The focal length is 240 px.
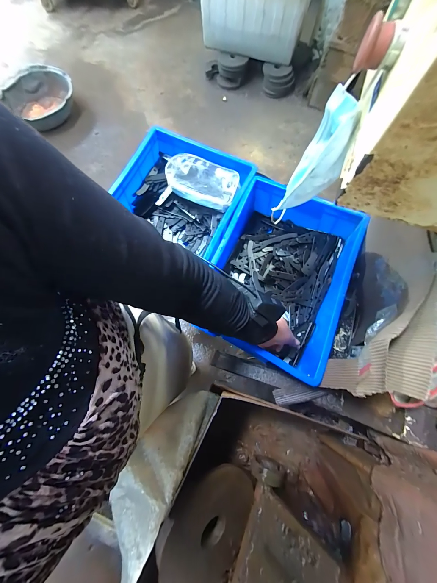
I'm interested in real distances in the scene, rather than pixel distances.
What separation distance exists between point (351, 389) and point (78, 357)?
1.323 feet

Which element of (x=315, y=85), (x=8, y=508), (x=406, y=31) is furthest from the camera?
(x=315, y=85)

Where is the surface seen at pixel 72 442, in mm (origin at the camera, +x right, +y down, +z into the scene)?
(-105, 108, 171)

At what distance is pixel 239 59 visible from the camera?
1643 mm

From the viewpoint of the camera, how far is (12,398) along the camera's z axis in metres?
0.15

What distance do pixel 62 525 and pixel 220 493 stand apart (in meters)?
0.31

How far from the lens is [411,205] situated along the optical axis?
0.23m

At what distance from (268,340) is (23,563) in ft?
1.23

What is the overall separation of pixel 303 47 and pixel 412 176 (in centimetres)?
209.0

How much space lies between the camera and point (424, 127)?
170 mm

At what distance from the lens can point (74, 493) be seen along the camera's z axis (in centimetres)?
17.5

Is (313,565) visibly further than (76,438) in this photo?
Yes

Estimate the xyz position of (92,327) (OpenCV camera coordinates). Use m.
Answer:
(-0.109, 0.031, 0.206)

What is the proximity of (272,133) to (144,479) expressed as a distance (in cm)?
193.7

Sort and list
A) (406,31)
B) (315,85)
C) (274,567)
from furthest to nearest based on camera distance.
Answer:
(315,85), (274,567), (406,31)

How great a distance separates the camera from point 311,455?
20.20 inches

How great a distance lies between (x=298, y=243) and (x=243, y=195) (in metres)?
0.20

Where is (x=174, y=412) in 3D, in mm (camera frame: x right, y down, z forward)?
(-105, 285, 564)

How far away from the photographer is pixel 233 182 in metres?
0.65

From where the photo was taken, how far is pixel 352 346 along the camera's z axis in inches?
19.14

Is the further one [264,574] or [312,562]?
[264,574]

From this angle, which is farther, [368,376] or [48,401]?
[368,376]

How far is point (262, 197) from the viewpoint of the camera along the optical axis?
2.156 feet
